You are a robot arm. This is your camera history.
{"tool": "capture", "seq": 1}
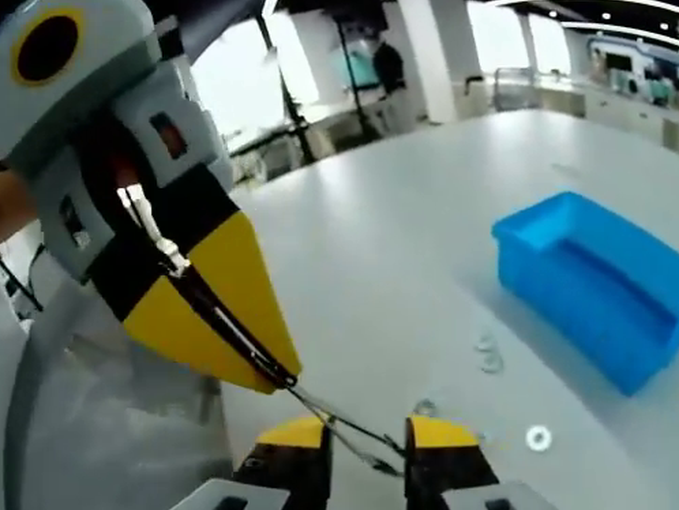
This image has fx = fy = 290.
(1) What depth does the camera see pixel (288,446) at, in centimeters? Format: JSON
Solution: {"result_cm": 7.4}
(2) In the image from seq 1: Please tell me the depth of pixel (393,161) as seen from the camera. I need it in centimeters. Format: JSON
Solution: {"result_cm": 56.9}
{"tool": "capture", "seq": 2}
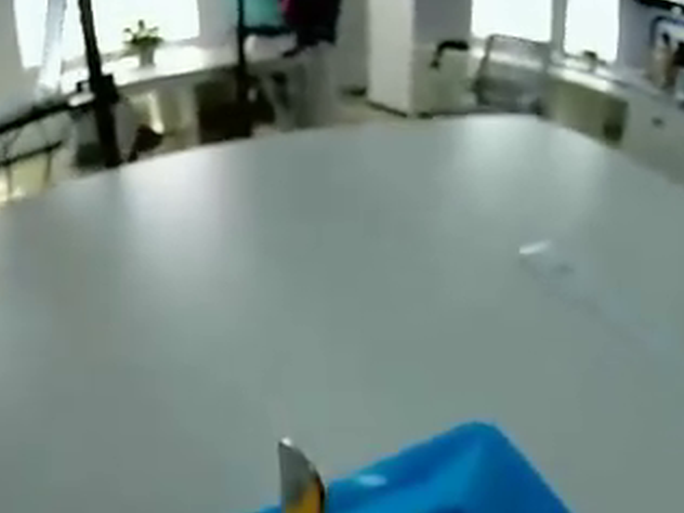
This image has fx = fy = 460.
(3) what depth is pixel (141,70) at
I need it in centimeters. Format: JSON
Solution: {"result_cm": 210.1}
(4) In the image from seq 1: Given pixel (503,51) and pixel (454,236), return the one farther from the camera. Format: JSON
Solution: {"result": "pixel (503,51)"}
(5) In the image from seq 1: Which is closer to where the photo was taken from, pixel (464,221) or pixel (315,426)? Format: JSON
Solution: {"result": "pixel (315,426)"}
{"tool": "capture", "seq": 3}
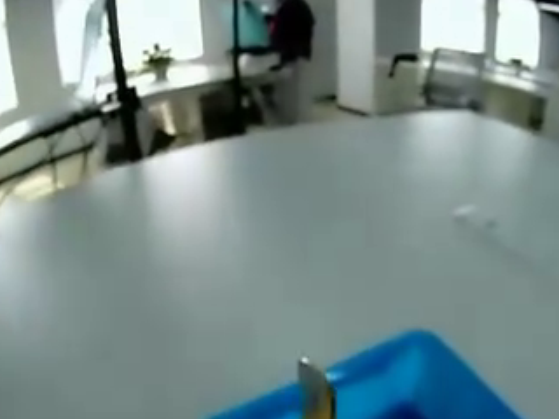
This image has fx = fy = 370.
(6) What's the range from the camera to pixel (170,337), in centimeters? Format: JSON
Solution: {"result_cm": 24.8}
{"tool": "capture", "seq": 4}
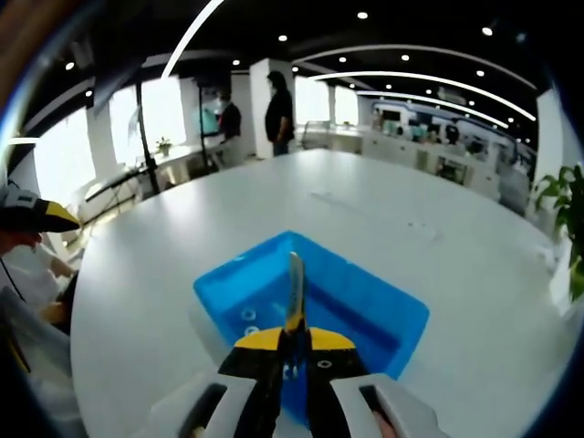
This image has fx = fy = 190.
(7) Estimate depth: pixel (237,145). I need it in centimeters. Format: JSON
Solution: {"result_cm": 204.7}
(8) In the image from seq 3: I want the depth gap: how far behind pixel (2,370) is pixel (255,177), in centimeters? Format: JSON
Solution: {"result_cm": 29.4}
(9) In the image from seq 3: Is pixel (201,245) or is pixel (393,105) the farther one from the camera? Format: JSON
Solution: {"result": "pixel (393,105)"}
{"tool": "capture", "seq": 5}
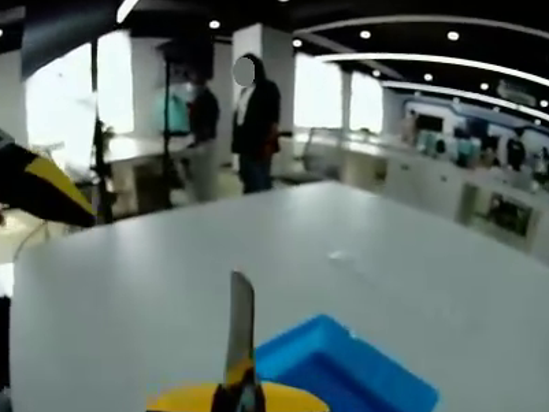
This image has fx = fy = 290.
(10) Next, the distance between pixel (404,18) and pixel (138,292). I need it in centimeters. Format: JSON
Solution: {"result_cm": 378.8}
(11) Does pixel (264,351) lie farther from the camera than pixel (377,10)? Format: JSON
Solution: {"result": false}
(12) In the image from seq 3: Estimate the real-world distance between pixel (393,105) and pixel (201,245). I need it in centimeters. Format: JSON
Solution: {"result_cm": 314.2}
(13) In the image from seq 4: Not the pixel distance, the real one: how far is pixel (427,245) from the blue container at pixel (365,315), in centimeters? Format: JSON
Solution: {"result_cm": 19.1}
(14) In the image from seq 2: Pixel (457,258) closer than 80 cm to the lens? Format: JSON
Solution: {"result": true}
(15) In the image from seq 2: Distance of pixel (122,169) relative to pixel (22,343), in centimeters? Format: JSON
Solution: {"result_cm": 37.5}
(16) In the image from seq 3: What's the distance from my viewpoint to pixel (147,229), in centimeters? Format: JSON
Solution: {"result_cm": 40.0}
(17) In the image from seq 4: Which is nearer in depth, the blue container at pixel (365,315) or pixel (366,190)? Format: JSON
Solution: {"result": "blue container at pixel (365,315)"}
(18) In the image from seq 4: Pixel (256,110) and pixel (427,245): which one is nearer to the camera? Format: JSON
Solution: {"result": "pixel (427,245)"}
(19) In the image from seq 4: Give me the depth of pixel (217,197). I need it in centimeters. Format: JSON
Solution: {"result_cm": 46.5}
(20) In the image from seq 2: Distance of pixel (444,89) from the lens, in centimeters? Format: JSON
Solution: {"result_cm": 309.7}
